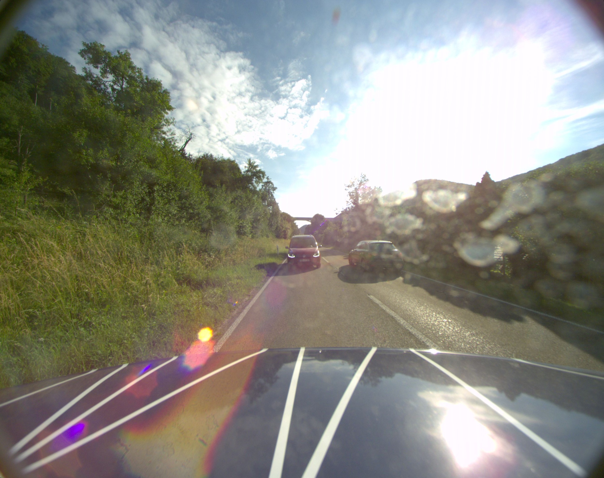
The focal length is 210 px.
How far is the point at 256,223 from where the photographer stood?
26515mm

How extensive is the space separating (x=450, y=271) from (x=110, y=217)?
14.7 meters

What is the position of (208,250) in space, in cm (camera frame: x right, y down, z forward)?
(-378, 34, 847)

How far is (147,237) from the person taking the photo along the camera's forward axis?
7.30m

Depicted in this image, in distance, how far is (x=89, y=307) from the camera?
11.8ft

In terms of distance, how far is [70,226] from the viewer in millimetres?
6111

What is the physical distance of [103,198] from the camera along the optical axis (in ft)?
22.1

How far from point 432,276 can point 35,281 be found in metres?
10.7

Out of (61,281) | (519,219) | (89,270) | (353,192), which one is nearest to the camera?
(61,281)

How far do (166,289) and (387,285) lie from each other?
668 centimetres

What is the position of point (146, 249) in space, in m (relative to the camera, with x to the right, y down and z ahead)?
(-5.09, 0.27, 6.88)

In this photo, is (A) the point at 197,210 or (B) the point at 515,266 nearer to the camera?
(B) the point at 515,266

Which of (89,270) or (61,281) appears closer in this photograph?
(61,281)

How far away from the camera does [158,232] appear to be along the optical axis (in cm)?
825

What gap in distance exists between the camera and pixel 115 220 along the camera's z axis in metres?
7.25

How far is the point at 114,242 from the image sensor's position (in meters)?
5.73

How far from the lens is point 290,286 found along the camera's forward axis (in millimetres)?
7526

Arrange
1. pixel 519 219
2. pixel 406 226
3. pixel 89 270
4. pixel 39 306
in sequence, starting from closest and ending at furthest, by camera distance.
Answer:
pixel 39 306
pixel 89 270
pixel 519 219
pixel 406 226

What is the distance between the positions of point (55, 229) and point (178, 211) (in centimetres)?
523

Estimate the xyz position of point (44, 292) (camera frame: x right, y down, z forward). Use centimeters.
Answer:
(-413, 82, 339)

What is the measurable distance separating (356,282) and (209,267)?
18.9 feet

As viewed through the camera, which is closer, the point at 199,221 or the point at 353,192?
the point at 199,221

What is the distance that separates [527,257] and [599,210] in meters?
2.73
